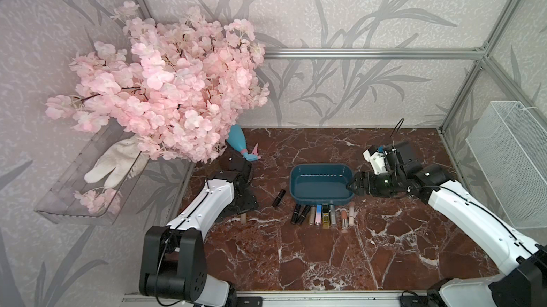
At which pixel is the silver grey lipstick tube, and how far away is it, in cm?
(332, 210), 94.5 cm
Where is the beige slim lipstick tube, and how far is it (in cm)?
(312, 209), 94.9 cm
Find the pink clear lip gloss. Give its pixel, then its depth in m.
(343, 212), 0.944 m
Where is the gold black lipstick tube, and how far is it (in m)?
(326, 207), 0.946 m
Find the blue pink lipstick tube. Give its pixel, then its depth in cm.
(318, 209), 94.3 cm
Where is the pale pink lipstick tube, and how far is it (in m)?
(351, 205), 0.966 m
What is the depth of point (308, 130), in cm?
123.6
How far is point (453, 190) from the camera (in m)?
0.504
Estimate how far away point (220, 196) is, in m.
0.575
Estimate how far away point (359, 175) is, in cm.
70.6
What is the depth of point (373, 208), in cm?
96.9
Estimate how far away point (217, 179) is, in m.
0.625
